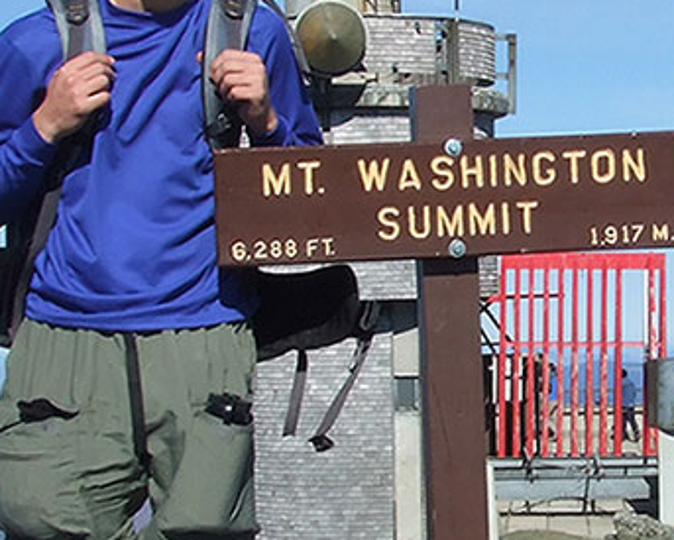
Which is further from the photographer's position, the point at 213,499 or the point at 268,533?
the point at 268,533

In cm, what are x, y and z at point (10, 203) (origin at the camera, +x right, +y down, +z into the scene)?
(-73, -15, 474)

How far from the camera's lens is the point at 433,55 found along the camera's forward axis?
2266 cm

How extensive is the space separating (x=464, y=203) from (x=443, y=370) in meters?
0.39

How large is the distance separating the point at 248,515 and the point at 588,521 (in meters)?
16.9

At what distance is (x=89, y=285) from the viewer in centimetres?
473

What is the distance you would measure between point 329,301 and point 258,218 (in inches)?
15.4

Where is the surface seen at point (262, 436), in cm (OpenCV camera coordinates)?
(-83, 186, 2301)

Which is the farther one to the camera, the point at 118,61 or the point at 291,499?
the point at 291,499

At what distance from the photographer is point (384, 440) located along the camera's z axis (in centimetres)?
2262

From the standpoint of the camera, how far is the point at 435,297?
4.84 m

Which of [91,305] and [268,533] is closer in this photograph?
[91,305]

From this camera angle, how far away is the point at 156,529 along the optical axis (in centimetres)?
464

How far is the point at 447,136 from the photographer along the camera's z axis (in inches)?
191

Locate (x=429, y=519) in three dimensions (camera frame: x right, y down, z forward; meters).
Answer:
(0.21, 0.58, 4.80)

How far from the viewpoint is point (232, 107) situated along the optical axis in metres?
4.77

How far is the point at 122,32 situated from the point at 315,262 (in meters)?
0.68

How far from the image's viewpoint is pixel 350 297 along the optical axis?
16.5 feet

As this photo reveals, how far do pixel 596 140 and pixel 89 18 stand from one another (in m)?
1.18

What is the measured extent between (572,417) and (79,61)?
1839cm

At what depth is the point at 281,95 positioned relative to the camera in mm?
4950
